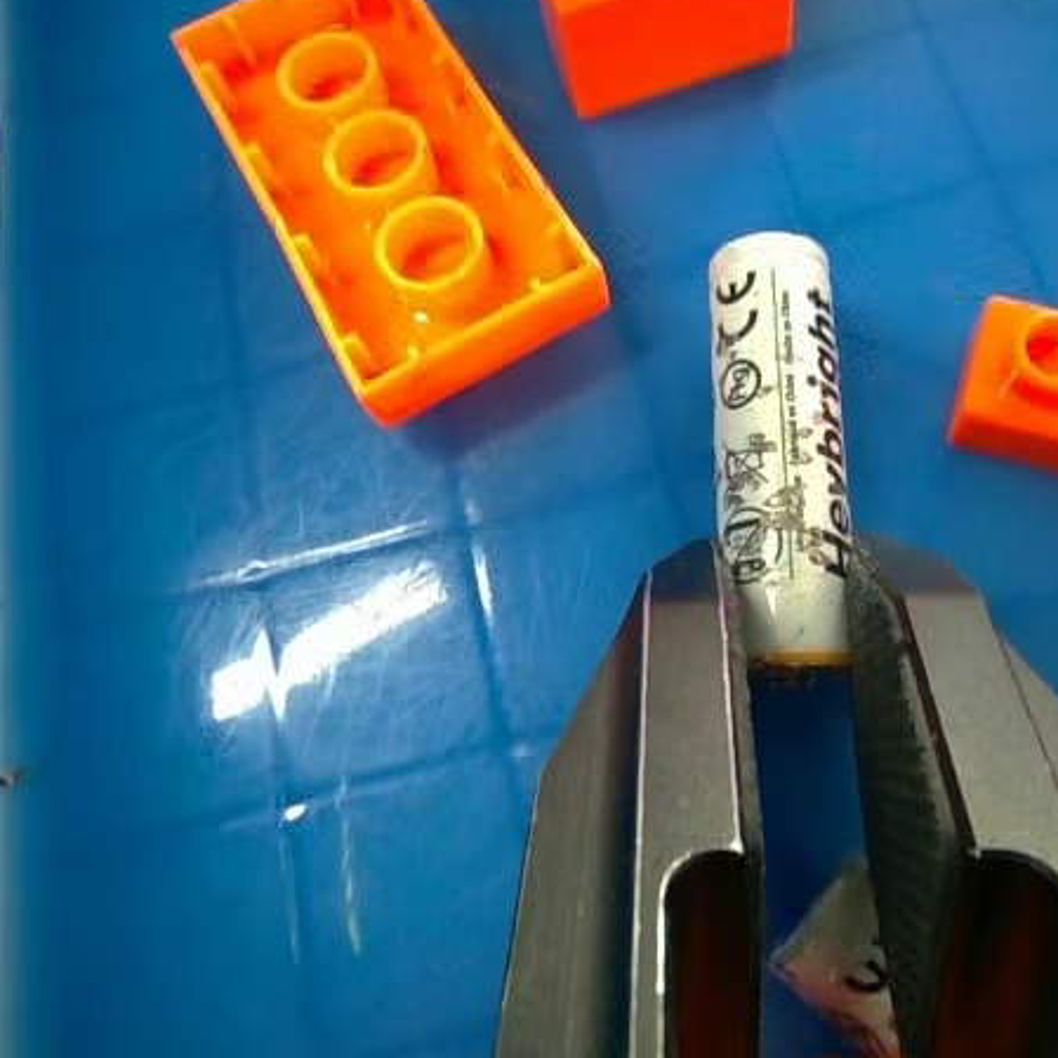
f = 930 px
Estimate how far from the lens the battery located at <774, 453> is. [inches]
4.1 in
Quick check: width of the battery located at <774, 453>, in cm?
1.5 cm
